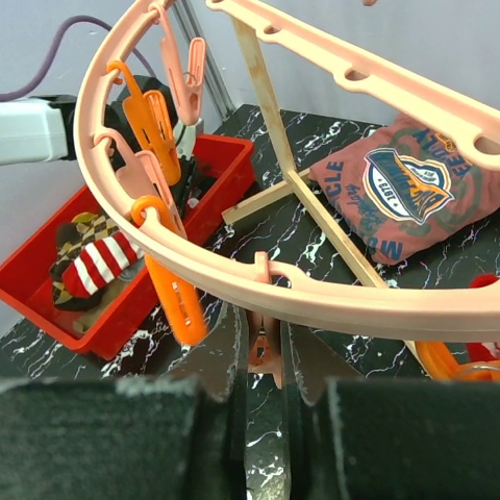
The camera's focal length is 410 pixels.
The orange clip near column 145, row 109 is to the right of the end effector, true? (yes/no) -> no
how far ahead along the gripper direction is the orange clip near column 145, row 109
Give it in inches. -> 5.3 inches
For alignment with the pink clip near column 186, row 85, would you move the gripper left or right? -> left
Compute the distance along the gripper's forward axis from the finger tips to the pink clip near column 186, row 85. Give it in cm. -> 18.2 centimetres
